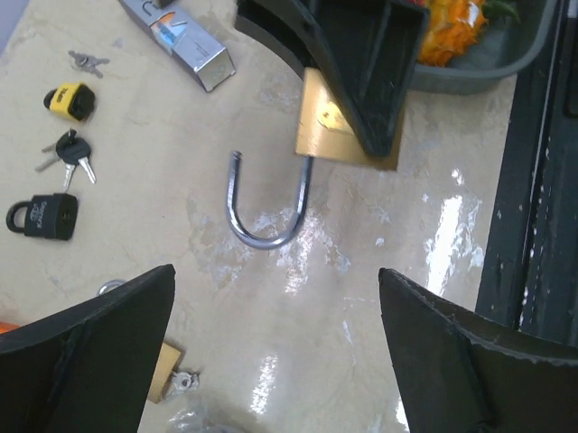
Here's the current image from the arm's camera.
Input: Grasp planning: width of the black padlock?
Output: About 5.0 centimeters, judging by the image.
